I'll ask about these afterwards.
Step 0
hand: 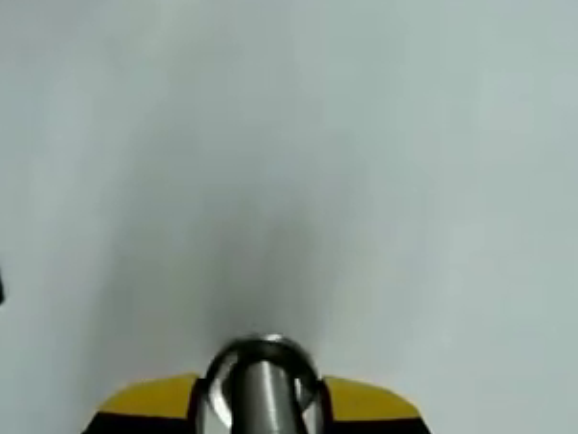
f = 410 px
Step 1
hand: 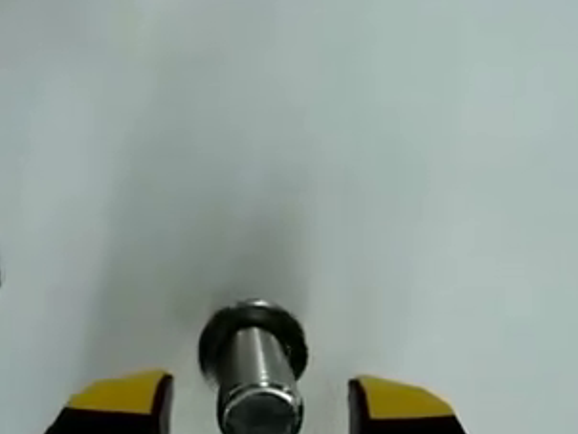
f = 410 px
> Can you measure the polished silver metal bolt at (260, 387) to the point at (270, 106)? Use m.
approx. 0.109 m
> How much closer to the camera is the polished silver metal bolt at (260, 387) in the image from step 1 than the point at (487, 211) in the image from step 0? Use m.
0.076 m
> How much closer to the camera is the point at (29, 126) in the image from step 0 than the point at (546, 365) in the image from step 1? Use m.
0.030 m
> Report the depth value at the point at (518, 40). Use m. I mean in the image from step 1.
approx. 0.174 m
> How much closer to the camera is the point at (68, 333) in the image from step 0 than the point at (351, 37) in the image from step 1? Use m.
0.024 m
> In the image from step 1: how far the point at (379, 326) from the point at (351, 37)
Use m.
approx. 0.121 m
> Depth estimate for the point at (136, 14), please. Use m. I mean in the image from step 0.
approx. 0.144 m
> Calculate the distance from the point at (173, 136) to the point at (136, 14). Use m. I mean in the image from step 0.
approx. 0.057 m
